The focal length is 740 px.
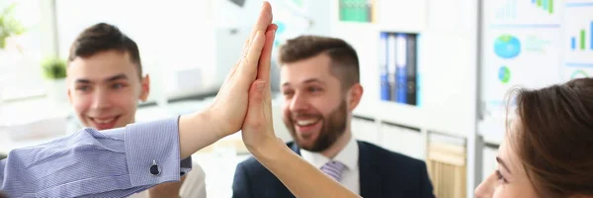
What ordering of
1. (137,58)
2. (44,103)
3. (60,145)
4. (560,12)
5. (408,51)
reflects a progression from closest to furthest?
(60,145)
(137,58)
(560,12)
(408,51)
(44,103)

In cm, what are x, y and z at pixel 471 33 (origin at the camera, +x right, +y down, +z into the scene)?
(80, -30, 338)

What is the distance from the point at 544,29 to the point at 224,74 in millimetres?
2443

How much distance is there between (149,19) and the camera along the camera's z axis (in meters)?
4.80

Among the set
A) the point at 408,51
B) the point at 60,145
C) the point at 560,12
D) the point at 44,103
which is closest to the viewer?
the point at 60,145

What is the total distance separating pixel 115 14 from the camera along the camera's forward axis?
4.71 metres

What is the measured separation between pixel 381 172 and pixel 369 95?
196 centimetres

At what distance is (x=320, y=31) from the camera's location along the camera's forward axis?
457 cm

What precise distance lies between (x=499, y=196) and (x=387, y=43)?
2.68 metres

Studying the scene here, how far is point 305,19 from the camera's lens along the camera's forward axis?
4.59 m

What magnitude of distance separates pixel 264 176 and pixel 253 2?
113 inches

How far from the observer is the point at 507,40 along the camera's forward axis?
3275 mm

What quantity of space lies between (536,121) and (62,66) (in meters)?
3.47

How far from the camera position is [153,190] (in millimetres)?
1876

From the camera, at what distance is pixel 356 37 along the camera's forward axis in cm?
426

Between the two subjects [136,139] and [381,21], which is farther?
[381,21]

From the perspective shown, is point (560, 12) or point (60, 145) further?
point (560, 12)

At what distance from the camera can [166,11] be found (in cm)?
484

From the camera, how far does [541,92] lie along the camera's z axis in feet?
4.22

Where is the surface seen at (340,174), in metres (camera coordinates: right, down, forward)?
(0.13, 0.23, 2.27)

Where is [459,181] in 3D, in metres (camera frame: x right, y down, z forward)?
(0.80, 0.41, 3.67)

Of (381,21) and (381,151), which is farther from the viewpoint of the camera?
(381,21)

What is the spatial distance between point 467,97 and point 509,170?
2.27 meters
